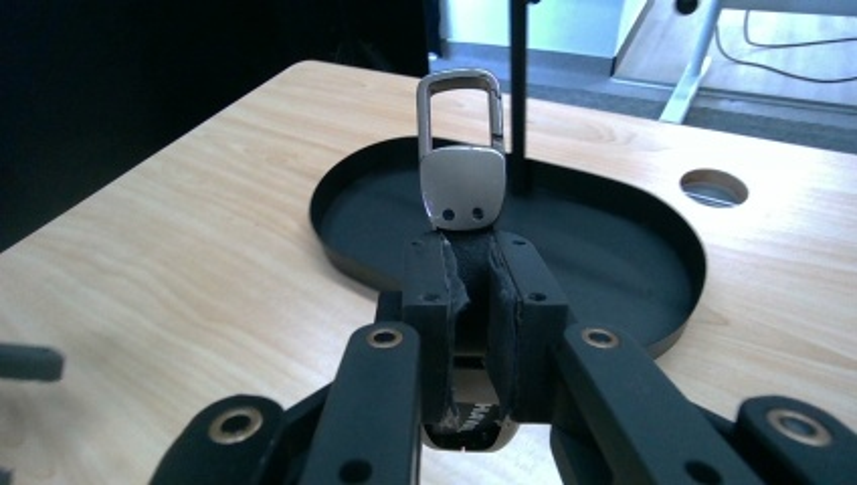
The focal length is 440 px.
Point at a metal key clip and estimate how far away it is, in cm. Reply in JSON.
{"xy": [461, 168], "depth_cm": 11.7}
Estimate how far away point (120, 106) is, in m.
1.02
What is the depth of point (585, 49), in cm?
177.6
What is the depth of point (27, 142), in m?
0.90
